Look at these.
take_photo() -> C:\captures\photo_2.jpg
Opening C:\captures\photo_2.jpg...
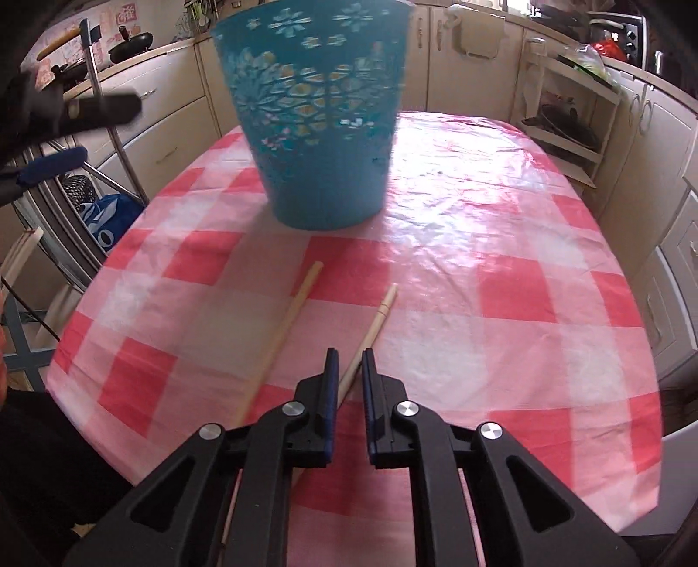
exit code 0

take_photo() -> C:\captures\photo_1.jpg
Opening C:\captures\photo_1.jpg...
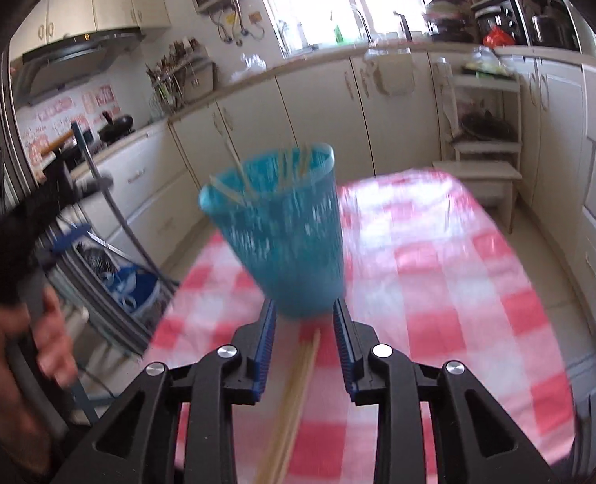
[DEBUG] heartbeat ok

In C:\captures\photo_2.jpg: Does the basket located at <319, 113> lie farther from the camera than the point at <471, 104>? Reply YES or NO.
NO.
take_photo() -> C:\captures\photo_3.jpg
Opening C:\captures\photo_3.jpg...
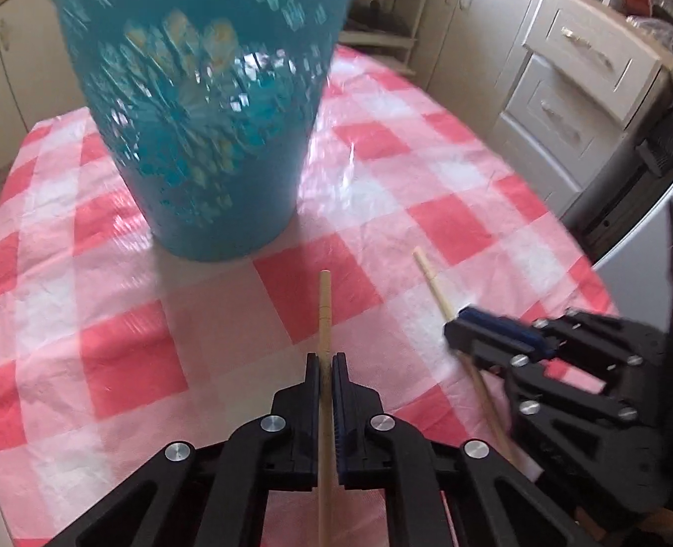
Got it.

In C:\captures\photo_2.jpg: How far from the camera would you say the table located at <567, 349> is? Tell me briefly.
I'd estimate 4.8 inches.
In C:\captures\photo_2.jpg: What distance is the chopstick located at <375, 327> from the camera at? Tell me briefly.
It's about 5.7 inches away.
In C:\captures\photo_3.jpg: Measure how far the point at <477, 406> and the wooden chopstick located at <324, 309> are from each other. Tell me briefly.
They're about 4.0 inches apart.
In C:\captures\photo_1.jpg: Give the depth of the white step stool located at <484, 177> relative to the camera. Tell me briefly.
Approximately 26.7 inches.
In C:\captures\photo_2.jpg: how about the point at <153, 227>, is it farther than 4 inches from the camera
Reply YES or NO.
YES.
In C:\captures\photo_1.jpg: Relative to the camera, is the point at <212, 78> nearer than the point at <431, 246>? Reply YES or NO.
NO.
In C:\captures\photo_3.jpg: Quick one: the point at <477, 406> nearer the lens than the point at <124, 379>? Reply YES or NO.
NO.
